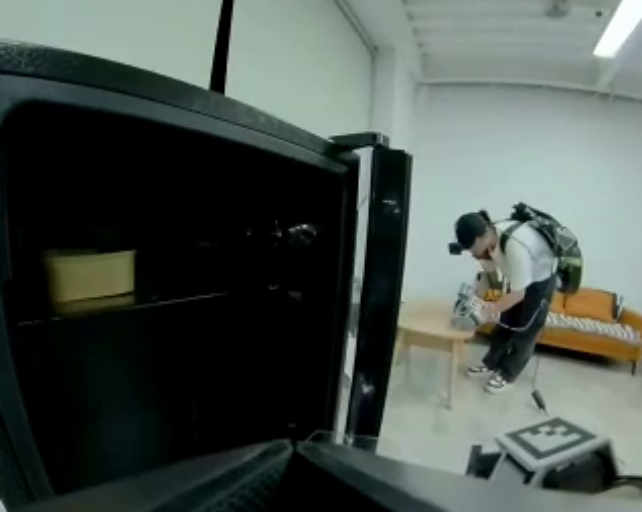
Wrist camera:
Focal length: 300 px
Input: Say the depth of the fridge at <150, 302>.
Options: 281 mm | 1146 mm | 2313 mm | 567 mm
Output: 281 mm
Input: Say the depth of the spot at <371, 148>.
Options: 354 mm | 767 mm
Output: 354 mm
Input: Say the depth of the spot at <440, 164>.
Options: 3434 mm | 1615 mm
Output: 3434 mm
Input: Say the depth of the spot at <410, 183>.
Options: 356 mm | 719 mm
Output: 356 mm
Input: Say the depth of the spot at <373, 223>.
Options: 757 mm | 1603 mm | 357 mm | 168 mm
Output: 357 mm
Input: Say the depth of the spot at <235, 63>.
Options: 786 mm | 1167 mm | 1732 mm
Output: 1167 mm
